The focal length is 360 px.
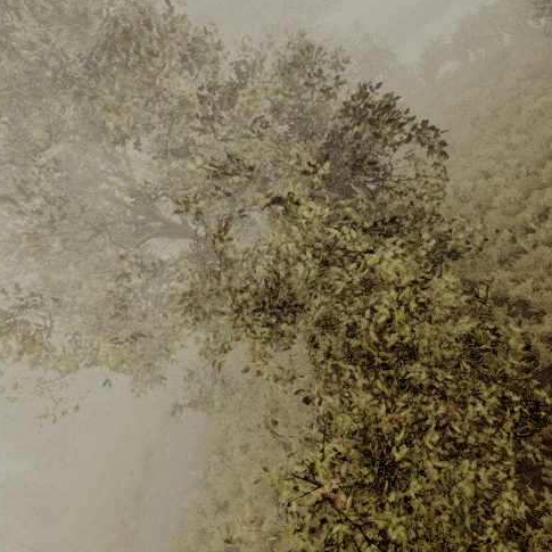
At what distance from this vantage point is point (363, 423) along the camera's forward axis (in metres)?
4.03

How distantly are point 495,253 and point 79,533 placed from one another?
17.4 m

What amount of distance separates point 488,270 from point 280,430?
6595 mm

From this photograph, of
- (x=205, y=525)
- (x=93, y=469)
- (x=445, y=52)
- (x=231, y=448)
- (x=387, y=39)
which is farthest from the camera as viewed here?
(x=387, y=39)

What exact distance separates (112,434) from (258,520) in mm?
12256

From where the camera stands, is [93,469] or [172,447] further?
[93,469]

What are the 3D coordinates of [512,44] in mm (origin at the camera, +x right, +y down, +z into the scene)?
(10019, -9839, 15787)

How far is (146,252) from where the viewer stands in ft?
25.4

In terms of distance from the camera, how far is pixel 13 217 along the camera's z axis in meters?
7.34

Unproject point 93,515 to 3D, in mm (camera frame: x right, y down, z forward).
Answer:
(-7052, 9201, 13893)

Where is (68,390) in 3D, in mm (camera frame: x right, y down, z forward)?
(-11986, 6615, 20587)

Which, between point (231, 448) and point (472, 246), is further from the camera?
point (231, 448)

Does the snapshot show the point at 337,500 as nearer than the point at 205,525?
Yes

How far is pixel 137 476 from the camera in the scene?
14.1 meters

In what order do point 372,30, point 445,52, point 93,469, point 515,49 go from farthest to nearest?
point 372,30
point 445,52
point 93,469
point 515,49

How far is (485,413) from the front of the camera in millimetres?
4696

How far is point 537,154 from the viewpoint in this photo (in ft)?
33.0

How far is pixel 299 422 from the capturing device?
985 cm

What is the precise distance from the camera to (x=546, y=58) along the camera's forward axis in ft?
41.7

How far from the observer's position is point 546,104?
445 inches

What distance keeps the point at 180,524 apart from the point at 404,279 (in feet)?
35.4

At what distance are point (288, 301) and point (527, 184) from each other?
8.99 metres
